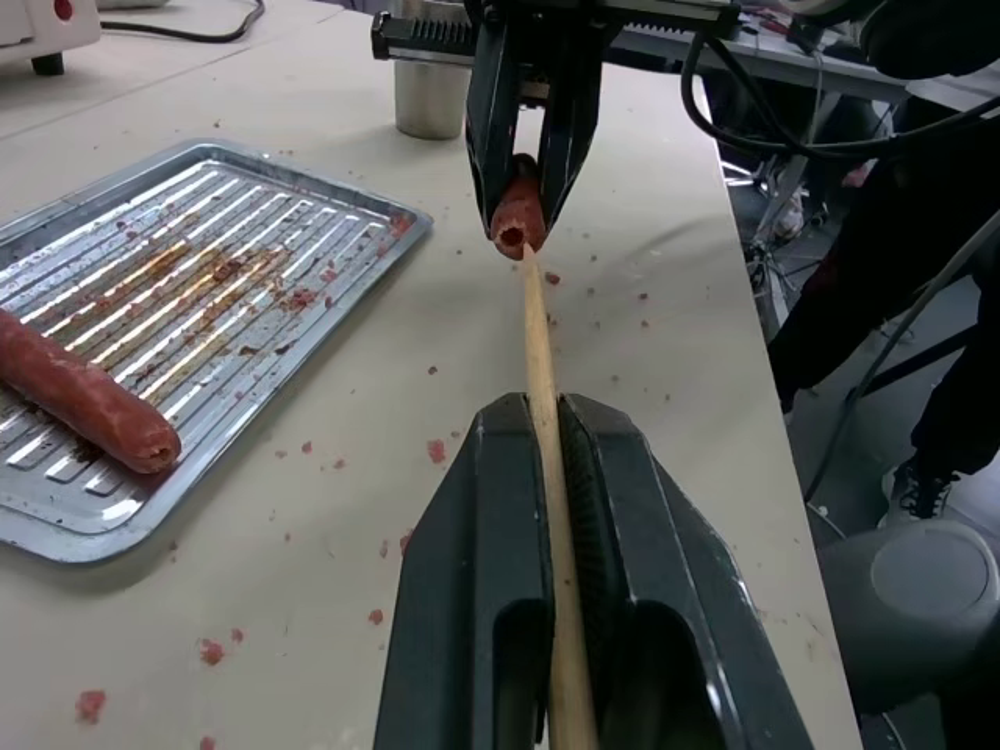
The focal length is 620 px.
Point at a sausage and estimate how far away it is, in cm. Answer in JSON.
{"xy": [47, 374], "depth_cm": 18.1}
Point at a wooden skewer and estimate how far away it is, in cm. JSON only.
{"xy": [571, 707], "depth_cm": 6.5}
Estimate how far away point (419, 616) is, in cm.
6.0
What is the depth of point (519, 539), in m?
0.064
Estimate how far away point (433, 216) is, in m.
0.337
